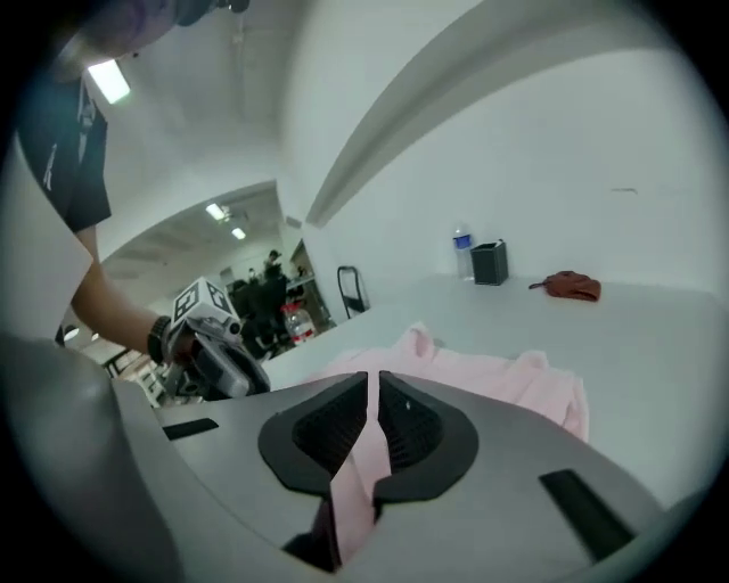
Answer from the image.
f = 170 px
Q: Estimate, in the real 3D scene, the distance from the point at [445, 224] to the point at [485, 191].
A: 204 mm.
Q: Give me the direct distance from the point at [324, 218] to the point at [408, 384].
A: 1922 mm.
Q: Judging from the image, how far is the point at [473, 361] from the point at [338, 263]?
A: 1763 mm.
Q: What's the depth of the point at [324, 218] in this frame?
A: 1739 mm.
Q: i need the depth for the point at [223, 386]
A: 132 mm.
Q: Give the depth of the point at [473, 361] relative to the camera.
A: 245 mm.
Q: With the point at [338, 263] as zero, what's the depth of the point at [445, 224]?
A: -1241 mm.
